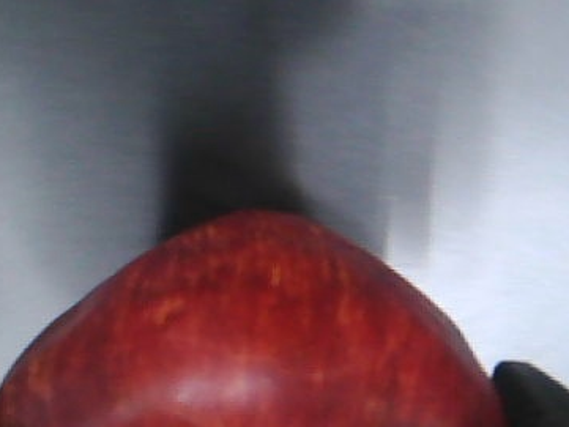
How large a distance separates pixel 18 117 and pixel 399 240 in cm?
8.6

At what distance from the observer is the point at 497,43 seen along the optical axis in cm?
15.9

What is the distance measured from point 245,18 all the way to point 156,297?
7.4 cm

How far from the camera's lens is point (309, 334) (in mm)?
98

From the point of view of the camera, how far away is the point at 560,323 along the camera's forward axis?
183 millimetres

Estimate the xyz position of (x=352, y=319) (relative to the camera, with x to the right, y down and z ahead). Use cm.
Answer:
(0.9, 1.4, 10.1)

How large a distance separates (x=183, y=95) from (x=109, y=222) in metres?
0.033

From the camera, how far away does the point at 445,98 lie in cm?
16.3

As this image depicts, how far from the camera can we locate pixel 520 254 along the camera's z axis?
0.573 feet

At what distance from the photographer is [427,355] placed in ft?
0.333

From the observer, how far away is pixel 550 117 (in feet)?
0.541

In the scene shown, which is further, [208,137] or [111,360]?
[208,137]

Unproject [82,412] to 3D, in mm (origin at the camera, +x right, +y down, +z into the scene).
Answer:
(-25, 24, 93)

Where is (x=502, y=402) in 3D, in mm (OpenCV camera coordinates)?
(31, 27, 112)

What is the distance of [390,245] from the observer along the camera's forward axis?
0.172 metres

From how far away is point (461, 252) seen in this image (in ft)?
0.569

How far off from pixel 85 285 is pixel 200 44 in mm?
59

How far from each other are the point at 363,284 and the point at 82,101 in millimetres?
83

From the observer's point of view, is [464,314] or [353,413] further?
[464,314]

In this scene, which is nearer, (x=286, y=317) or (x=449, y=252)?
(x=286, y=317)

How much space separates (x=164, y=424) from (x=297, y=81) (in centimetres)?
8.8
